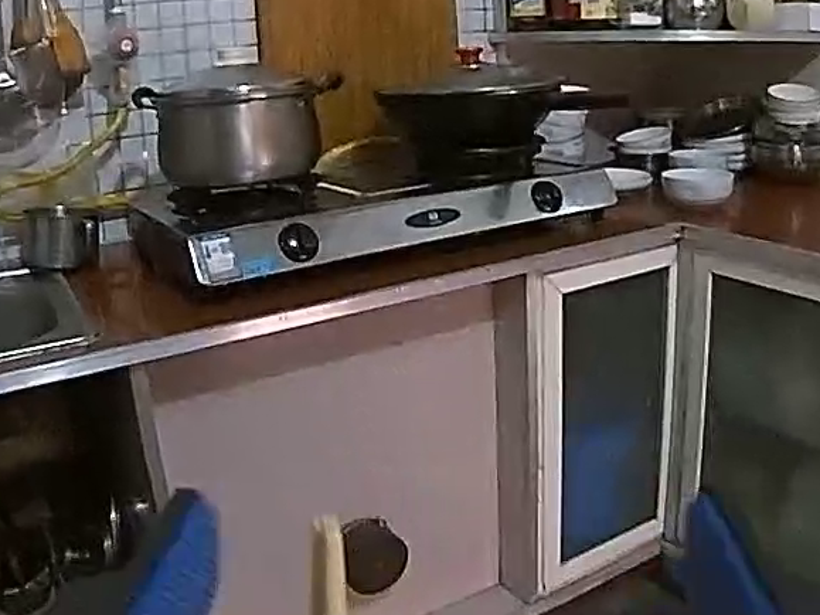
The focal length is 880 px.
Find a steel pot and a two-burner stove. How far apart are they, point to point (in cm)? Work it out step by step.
Steel pot: at (240, 131), depth ~ 118.1 cm
Two-burner stove: at (374, 216), depth ~ 119.4 cm
Offset across the image ~ 22.2 cm
Depth offset = 119.4 - 118.1 = 1.3 cm
Distance = sqrt(offset across the image**2 + depth offset**2) = sqrt(22.2**2 + 1.3**2) = 22.2 cm
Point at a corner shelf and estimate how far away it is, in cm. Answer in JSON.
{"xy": [672, 36], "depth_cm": 161.9}
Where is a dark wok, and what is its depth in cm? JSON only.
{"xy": [473, 116], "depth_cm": 136.6}
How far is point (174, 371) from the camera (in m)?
1.03
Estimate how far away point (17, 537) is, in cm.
127.7
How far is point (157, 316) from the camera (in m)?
1.05
